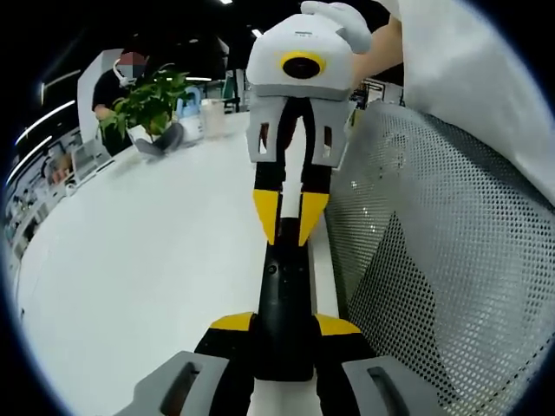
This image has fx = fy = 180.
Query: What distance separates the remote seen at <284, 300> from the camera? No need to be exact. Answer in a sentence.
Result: Measured from the camera, the remote seen at <284, 300> is 123 mm away.
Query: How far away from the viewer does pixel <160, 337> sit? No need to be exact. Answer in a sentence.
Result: The estimated depth of pixel <160, 337> from the camera is 102 mm.
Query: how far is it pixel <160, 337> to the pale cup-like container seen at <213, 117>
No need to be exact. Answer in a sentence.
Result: The estimated distance from the pale cup-like container seen at <213, 117> to pixel <160, 337> is 585 mm.
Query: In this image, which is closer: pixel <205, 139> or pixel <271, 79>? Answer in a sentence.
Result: Between pixel <205, 139> and pixel <271, 79>, the lens is nearest to pixel <271, 79>.
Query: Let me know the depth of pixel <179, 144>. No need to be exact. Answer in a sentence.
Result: The scene depth at pixel <179, 144> is 497 mm.
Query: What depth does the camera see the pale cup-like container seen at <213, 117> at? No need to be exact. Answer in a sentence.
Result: From the viewpoint of this photo, the pale cup-like container seen at <213, 117> is 480 mm away.
